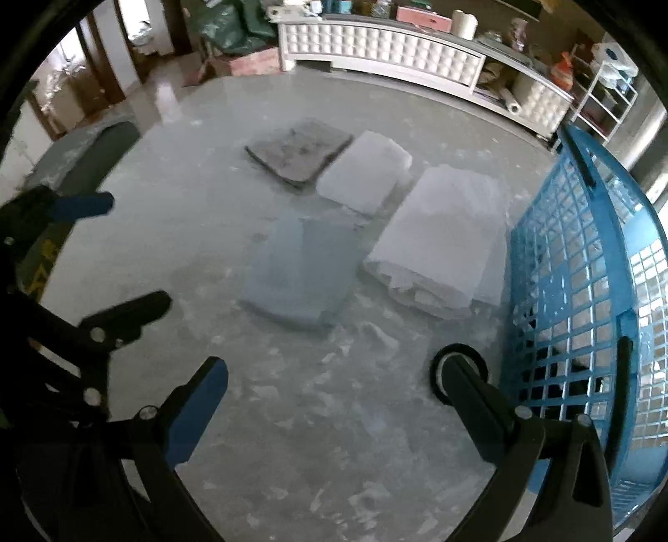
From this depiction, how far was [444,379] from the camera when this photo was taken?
0.324 ft

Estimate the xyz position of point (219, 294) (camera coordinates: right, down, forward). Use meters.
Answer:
(-0.080, 0.008, 0.162)

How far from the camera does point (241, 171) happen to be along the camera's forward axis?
0.207 m

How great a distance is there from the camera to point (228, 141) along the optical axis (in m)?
0.227

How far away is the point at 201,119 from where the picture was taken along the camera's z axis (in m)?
0.253

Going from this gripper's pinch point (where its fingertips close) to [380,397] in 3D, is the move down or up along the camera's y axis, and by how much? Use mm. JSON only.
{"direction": "down", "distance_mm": 31}

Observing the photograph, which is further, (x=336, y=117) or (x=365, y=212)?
(x=336, y=117)

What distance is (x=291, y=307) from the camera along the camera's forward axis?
160 mm

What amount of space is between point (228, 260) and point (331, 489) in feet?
0.549

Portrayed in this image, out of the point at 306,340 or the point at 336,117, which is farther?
the point at 336,117

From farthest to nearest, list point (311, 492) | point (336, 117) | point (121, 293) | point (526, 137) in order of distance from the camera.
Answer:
point (526, 137), point (336, 117), point (121, 293), point (311, 492)

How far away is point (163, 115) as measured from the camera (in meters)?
0.271

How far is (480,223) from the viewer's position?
0.473 feet

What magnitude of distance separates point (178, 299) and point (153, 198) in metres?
0.127

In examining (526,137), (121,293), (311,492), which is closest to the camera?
(311,492)

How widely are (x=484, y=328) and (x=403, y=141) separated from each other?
194 millimetres

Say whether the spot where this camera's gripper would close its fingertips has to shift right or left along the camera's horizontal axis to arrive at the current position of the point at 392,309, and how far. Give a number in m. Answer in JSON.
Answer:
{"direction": "right", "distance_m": 0.035}

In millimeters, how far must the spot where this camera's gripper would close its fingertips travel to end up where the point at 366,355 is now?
27

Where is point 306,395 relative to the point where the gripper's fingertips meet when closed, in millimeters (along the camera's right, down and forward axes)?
(-19, 29, 10)

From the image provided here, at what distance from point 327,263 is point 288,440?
11.6cm

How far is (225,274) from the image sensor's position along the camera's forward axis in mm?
168

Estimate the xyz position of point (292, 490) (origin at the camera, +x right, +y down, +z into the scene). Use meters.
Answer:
(-0.026, 0.125, 0.115)

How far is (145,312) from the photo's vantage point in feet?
0.284

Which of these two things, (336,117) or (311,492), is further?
(336,117)

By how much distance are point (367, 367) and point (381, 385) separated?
0.014 m

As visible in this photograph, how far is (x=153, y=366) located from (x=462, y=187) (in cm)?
26.0

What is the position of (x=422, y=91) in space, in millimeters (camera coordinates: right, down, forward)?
(470, -1052, 1046)
